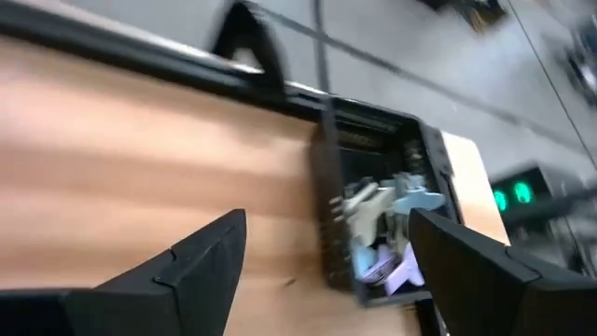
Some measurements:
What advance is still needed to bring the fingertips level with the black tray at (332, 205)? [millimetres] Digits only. 101
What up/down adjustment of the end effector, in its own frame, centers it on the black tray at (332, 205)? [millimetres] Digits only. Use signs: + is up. -47
